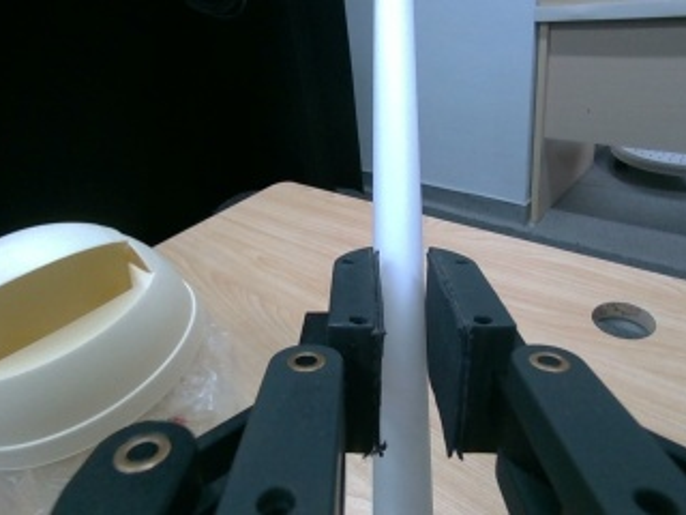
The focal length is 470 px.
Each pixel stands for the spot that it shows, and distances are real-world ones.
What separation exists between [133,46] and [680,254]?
1655 millimetres

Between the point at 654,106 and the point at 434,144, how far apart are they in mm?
721

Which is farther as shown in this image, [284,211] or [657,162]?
[657,162]

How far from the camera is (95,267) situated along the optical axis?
0.755ft

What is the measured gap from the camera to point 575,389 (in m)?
0.059

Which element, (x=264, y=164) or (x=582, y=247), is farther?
(x=264, y=164)

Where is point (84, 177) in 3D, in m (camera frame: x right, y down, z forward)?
(-0.665, -0.208, 1.224)

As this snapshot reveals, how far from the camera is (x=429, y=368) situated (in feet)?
0.288

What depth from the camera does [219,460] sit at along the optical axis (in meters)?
0.062

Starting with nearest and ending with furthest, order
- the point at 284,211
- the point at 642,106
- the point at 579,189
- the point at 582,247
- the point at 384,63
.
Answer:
the point at 384,63 → the point at 284,211 → the point at 642,106 → the point at 582,247 → the point at 579,189

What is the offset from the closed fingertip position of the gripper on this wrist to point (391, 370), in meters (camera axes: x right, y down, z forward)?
(-0.004, 0.014, -0.027)

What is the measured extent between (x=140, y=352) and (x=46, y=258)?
6.1 centimetres

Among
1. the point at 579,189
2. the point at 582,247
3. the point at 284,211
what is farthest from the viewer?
the point at 579,189

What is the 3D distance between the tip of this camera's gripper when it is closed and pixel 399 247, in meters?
0.023

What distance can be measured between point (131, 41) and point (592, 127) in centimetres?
132.4

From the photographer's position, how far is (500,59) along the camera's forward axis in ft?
4.690

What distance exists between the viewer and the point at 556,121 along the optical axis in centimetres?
144.2

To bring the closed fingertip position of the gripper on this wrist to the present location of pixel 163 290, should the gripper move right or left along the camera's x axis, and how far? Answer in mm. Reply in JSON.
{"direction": "left", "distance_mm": 109}

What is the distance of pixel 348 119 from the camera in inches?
70.01

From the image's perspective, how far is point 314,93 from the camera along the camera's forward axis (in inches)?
65.16

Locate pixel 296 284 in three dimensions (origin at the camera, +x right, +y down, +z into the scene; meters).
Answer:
(-0.050, 0.030, 0.519)

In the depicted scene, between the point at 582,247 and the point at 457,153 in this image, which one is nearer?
the point at 582,247

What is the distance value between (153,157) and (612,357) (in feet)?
4.229

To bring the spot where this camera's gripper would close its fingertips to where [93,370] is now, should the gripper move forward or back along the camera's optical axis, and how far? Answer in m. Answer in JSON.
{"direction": "forward", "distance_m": 0.107}

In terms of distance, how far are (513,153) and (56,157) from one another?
134.4cm

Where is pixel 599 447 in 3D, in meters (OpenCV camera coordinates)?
(0.028, 0.021, 0.049)

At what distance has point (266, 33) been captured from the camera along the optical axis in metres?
1.491
